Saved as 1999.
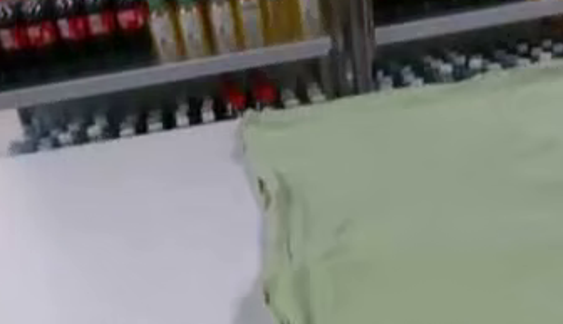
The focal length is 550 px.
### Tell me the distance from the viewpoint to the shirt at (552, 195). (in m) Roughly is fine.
About 0.39 metres.

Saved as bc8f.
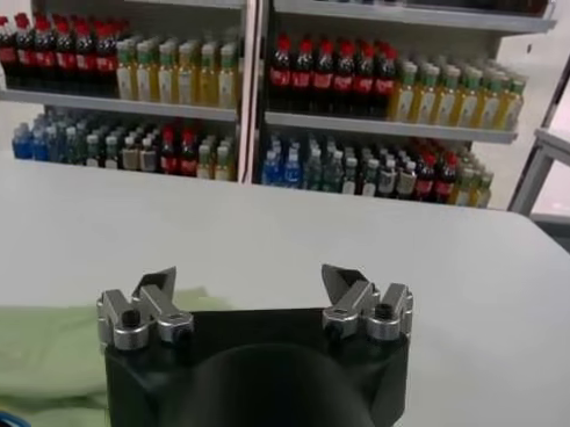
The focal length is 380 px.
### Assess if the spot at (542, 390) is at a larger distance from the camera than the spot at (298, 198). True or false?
False.

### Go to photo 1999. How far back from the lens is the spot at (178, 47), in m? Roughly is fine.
About 1.40 metres.

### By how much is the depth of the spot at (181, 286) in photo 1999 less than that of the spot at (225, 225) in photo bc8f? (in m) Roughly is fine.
0.13 metres.

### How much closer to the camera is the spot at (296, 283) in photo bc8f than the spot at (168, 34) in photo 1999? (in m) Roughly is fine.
0.98 metres.

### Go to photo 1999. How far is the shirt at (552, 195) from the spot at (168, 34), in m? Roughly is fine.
About 1.15 metres.

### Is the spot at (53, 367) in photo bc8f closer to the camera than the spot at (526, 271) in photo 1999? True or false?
True.

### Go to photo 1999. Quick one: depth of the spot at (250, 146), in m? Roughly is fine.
About 0.53 metres.

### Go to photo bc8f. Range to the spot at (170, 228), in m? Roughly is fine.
About 0.46 metres.

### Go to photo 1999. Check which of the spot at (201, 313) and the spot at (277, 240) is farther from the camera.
The spot at (277, 240).

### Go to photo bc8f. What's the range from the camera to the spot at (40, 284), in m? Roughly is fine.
About 0.35 metres.

